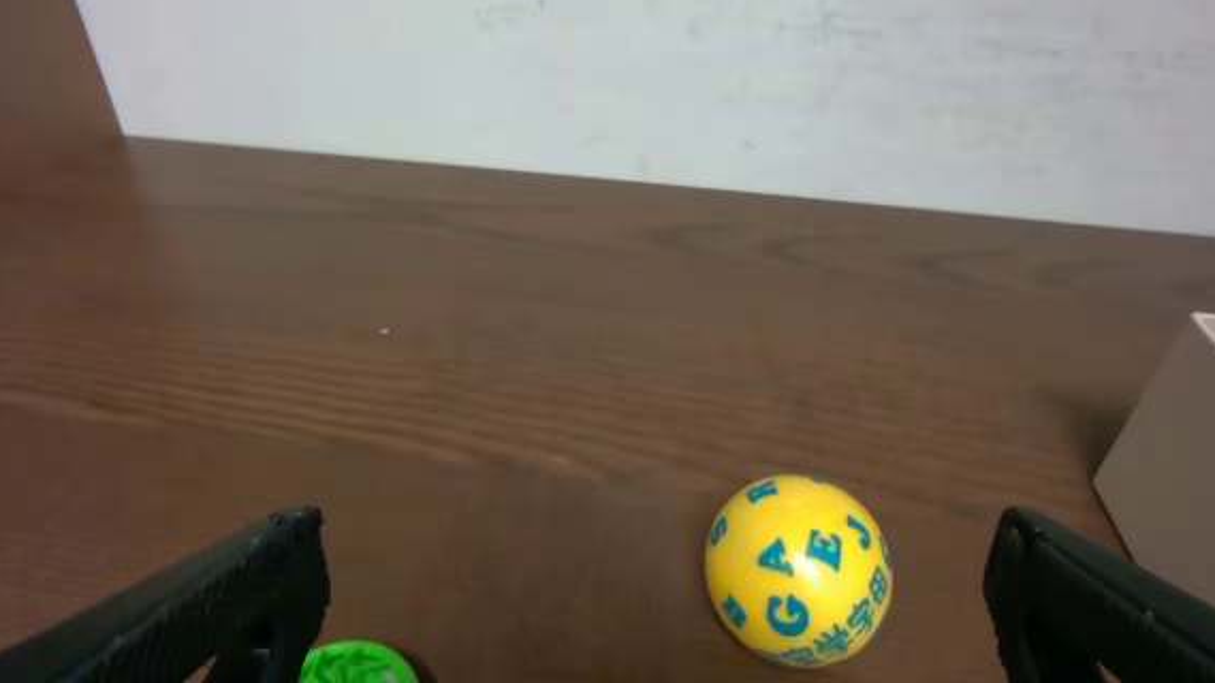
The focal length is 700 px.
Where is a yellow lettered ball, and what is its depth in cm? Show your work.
Position in the image: (797, 553)
Opposite edges: (705, 570), (891, 570)
Apparent span = 891 - 705 = 186 px
Real span ≈ 6.2 cm
Depth = focal length * real span / apparent span = 700 * 6.2 / 186 = 23.3 cm
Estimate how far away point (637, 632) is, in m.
0.260
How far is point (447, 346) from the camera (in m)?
0.399
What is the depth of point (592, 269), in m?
0.481
